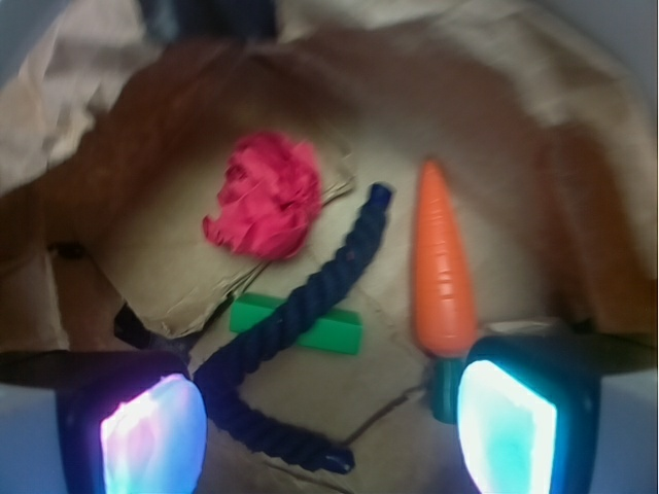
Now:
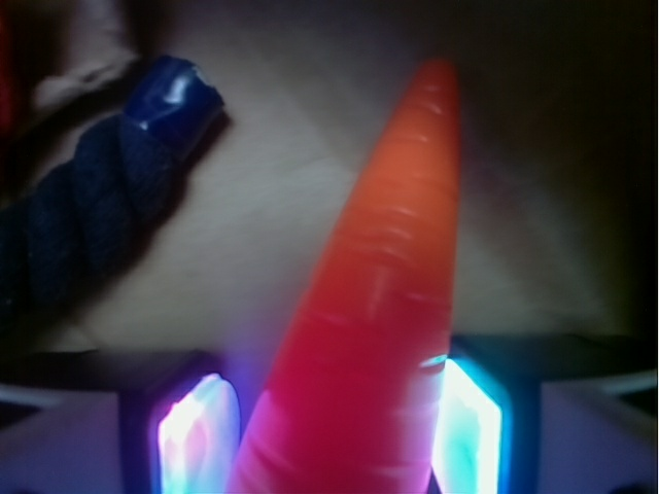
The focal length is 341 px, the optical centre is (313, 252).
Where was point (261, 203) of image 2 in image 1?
[396, 220]
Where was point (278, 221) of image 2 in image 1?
[403, 225]
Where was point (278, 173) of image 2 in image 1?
[399, 209]
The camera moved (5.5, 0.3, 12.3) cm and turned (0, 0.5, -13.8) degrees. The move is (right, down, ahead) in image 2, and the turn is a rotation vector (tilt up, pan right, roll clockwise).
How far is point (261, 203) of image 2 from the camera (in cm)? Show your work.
In image 1: (396, 220)
Lens distortion: small
Without the rotation = (396, 220) rotated by (0, -0.5, 13.8) degrees = (398, 240)
Parallax in x = 398 − 261 = 137 px
Pixels from centre = 398 − 313 = 85 px
Depth = (focal length × move right − pixels from centre × move ahead) ÷ parallax = (341 × 5.5 − 85 × 12.3) ÷ 137 = (1875.5 − 1045.5) ÷ 137 = 830 ÷ 137 = 6.1 cm
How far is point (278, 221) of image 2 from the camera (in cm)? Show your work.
In image 1: (403, 225)
Lens distortion: small
Without the rotation = (403, 225) rotated by (0, -0.5, 13.8) degrees = (404, 247)
Parallax in x = 404 − 278 = 126 px
Pixels from centre = 404 − 313 = 91 px
Depth = (focal length × move right − pixels from centre × move ahead) ÷ parallax = (341 × 5.5 − 91 × 12.3) ÷ 126 = (1875.5 − 1119.3) ÷ 126 = 756.2 ÷ 126 = 6.0 cm
